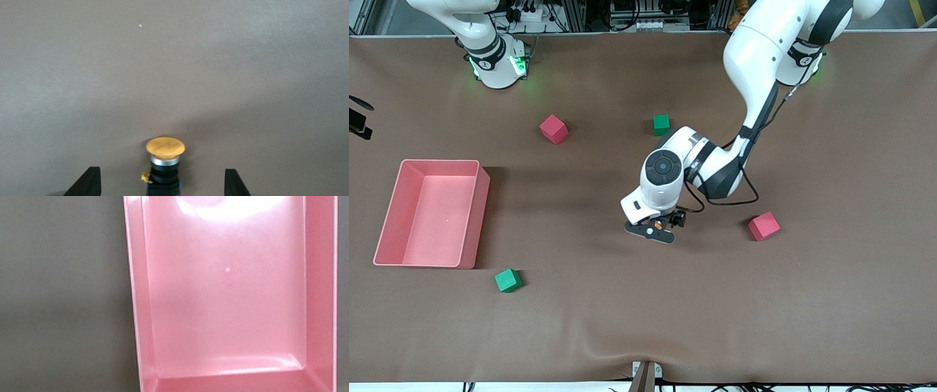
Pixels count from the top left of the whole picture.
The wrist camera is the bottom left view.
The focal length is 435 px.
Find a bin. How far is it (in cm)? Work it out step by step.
Pixel: (140, 355)
Opposite edges: (131, 277), (335, 265)
Apparent size = √((335 − 131)² + (277 − 265)²) = 204 px
Actual size ≈ 24.6 cm
Depth = focal length × actual size ÷ apparent size = 435 × 24.6 ÷ 204 = 52.5 cm
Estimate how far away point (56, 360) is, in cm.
62.7
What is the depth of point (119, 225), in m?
0.587
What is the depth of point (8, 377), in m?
0.631
